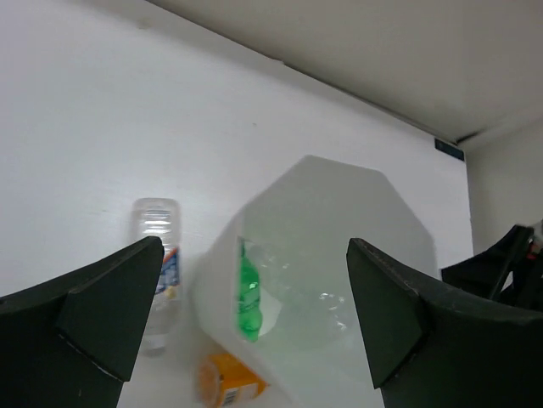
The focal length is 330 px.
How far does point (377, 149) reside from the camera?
0.736 m

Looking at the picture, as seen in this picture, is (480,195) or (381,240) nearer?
(381,240)

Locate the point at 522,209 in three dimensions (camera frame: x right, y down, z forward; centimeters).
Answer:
(59.6, 0.5, 76.3)

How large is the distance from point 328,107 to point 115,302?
26.50 inches

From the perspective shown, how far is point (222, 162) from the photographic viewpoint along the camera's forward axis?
573 millimetres

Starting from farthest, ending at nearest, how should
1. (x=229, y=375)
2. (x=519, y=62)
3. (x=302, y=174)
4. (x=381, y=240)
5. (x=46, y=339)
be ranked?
(x=519, y=62), (x=229, y=375), (x=381, y=240), (x=302, y=174), (x=46, y=339)

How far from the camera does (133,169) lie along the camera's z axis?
509mm

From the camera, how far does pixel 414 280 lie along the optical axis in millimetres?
94

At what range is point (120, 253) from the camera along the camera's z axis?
0.397 feet

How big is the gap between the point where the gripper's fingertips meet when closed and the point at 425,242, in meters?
0.253

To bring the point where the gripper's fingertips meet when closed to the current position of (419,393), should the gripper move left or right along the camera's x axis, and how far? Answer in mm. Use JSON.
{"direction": "right", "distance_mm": 43}

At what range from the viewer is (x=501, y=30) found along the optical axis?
57.0cm

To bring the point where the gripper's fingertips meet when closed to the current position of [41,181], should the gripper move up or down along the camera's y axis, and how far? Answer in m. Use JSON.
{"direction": "up", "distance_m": 0.052}

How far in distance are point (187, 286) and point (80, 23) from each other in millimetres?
454

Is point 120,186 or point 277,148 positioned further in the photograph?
point 277,148

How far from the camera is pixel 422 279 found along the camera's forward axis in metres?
0.094

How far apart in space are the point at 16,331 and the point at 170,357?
44.6 cm

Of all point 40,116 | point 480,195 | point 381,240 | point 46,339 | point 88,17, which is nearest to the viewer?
point 46,339

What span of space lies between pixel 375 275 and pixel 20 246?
1.556 ft

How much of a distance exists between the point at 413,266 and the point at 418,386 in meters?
0.294

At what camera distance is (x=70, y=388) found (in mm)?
84

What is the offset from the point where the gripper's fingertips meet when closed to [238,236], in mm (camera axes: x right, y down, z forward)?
(-14, 5, 97)

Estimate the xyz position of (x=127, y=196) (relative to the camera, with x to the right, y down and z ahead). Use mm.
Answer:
(-205, -16, 496)

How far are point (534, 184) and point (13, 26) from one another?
1.044 meters

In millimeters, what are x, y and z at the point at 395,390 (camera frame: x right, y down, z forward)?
(37, 52, 93)

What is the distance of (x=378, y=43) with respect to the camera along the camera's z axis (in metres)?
0.624
